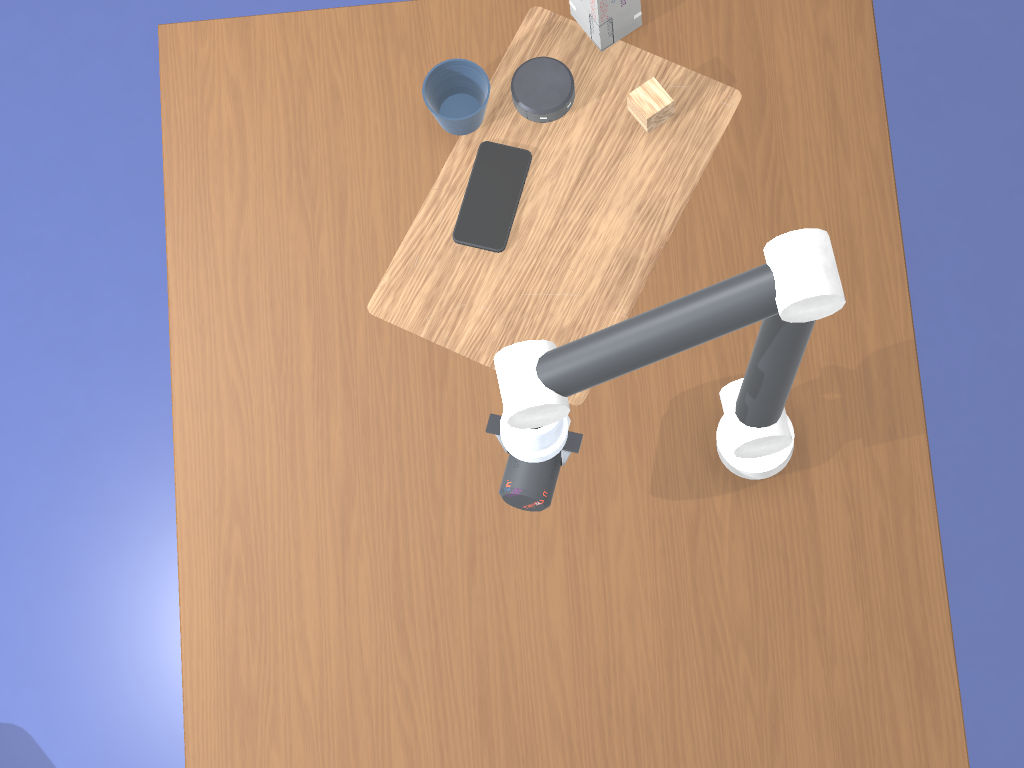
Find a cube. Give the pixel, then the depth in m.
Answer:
(650, 105), 4.140 m

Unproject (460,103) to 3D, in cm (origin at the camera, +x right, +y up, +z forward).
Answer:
(-6.9, 37.7, 420.5)

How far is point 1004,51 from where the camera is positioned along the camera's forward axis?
195.69 inches

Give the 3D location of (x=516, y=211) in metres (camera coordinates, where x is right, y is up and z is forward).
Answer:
(0.006, 0.229, 4.147)

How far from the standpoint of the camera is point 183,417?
407.9 cm

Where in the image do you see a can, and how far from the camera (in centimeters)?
(543,89), 416.9 centimeters

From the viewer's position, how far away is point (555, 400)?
11.925 ft

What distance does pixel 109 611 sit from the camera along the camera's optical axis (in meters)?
4.74

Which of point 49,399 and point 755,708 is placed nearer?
point 755,708

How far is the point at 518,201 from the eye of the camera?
4146 mm

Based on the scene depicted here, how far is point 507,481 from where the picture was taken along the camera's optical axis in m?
3.87

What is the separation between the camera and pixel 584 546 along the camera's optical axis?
398.2cm

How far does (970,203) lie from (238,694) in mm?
1568

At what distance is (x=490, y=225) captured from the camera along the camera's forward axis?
4.13m

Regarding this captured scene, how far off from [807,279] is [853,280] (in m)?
0.63

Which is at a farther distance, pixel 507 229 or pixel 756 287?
pixel 507 229

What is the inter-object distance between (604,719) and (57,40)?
1757 millimetres

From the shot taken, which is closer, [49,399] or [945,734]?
[945,734]

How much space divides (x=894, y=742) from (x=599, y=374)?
2.102 ft
